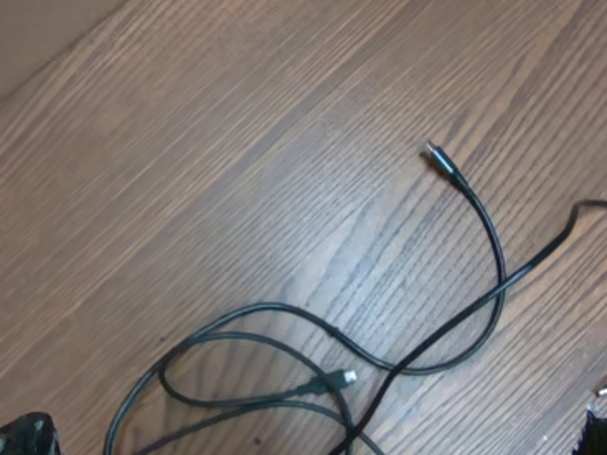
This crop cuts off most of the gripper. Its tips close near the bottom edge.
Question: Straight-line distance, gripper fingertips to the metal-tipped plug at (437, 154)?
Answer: 33.6 cm

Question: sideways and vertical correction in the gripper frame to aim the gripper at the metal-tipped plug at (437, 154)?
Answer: right by 8.5 cm, down by 3.8 cm

